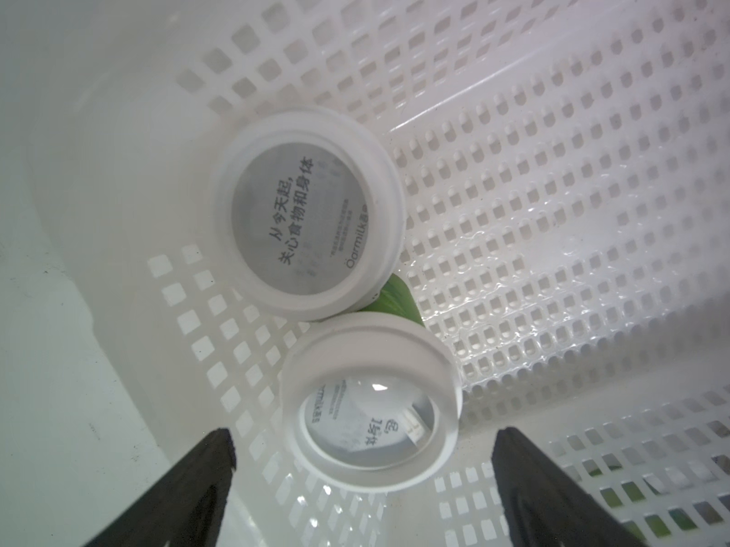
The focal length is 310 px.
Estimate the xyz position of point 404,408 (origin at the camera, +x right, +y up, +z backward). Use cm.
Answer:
(1.5, -4.7, -11.6)

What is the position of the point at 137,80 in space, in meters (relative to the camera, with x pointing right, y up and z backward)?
(-0.062, 0.049, -0.082)

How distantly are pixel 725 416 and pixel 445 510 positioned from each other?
158 millimetres

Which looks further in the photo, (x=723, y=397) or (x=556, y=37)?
(x=723, y=397)

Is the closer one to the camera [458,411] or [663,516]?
[458,411]

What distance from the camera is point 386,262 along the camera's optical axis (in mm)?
105

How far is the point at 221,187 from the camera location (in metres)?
0.099

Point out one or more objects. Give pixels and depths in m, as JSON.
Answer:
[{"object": "upright cup", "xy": [312, 213], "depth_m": 0.102}, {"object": "tilted cup", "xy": [371, 403], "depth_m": 0.117}]

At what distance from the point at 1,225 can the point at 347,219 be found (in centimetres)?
26.2

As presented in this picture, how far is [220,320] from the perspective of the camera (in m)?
0.113

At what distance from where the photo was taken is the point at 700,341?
176 millimetres

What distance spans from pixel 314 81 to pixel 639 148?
16.7 cm

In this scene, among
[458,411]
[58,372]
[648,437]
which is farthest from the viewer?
[58,372]

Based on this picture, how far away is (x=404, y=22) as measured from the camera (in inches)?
4.07

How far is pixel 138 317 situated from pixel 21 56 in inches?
8.22

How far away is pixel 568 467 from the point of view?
6.86 inches

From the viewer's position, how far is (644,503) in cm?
14.9

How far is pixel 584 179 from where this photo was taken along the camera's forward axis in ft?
0.533
